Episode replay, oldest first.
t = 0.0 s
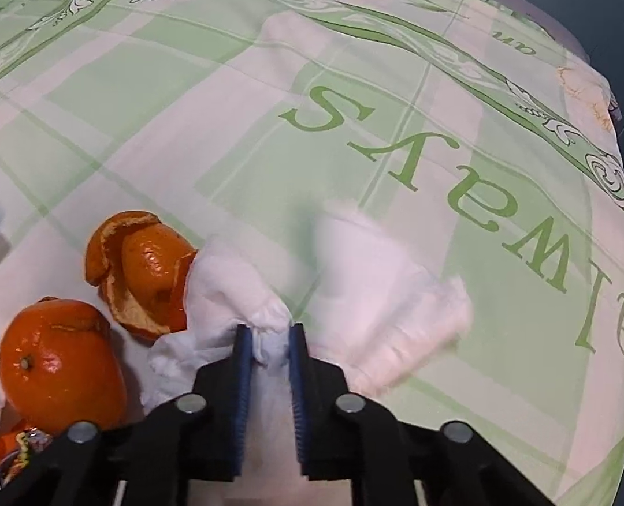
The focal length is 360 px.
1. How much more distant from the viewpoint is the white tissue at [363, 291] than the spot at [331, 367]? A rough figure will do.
5 centimetres
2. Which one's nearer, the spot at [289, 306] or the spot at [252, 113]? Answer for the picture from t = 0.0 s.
the spot at [289, 306]
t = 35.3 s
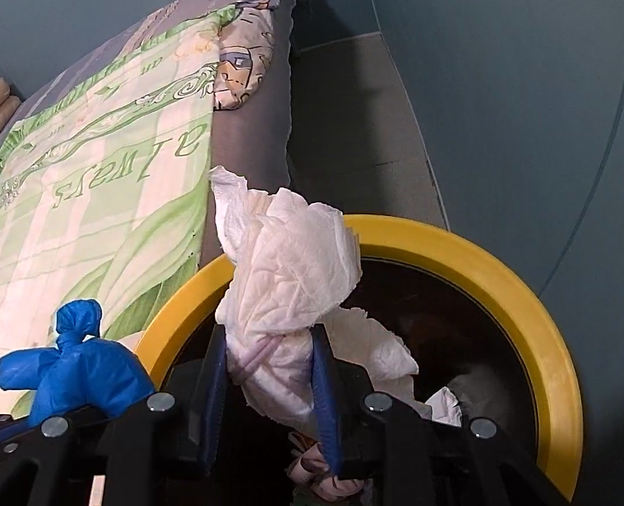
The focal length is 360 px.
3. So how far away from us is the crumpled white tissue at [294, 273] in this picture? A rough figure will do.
12 centimetres
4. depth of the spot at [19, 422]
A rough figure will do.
11 centimetres
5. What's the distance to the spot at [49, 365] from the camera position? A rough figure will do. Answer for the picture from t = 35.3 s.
12 centimetres
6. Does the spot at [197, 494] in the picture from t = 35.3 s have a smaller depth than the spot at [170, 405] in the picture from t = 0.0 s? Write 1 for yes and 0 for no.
0
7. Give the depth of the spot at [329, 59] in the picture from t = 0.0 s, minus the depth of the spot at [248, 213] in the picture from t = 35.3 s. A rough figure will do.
12 centimetres
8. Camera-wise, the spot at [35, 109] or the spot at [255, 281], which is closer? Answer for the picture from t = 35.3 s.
the spot at [255, 281]
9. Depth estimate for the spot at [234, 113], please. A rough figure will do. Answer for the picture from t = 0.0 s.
22 centimetres
